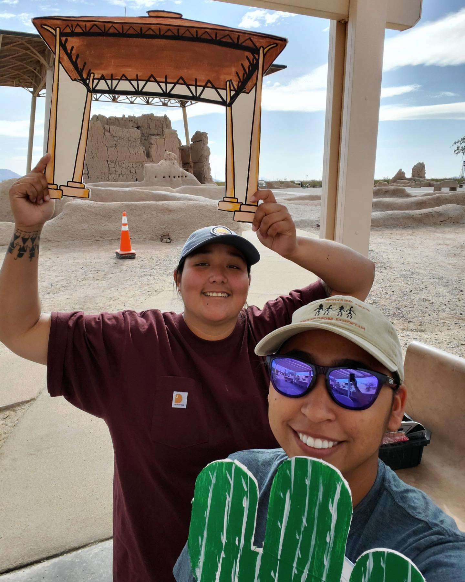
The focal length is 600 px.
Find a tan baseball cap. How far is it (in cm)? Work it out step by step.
Position in the image: (343, 325)
Edge pixels: (265, 336), (397, 336)
Span in pixels = 397 − 265 = 132 px
Actual span ≈ 17.3 cm
Distance = focal length × actual span / span in pixels = 600 × 17.3 / 132 = 78.6 cm
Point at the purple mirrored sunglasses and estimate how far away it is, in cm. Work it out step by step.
Position in the image: (336, 381)
Edge pixels: (270, 372), (395, 389)
Span in pixels = √((395 − 270)² + (389 − 372)²) = 126 px
Actual span ≈ 15.9 cm
Distance = focal length × actual span / span in pixels = 600 × 15.9 / 126 = 75.7 cm
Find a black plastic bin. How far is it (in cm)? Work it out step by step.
Position in the image: (406, 448)
Edge pixels: (387, 465), (427, 429)
Span in pixels = √((427 − 387)² + (465 − 429)²) = 54 px
Actual span ≈ 12.4 cm
Distance = focal length × actual span / span in pixels = 600 × 12.4 / 54 = 137.8 cm
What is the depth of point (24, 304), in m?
1.00
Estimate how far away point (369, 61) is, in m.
1.48
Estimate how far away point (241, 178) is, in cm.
111.0
